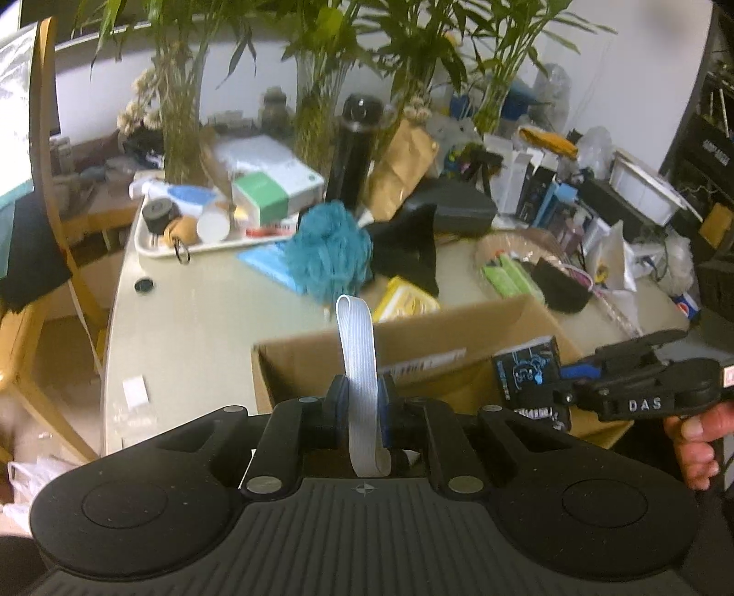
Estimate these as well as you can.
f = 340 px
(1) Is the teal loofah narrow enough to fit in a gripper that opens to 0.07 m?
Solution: No.
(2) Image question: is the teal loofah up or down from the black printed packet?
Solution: Up.
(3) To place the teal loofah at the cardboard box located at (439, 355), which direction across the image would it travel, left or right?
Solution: Right.
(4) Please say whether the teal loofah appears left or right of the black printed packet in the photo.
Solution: Left.
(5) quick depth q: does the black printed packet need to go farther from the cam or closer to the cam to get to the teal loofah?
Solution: Farther.
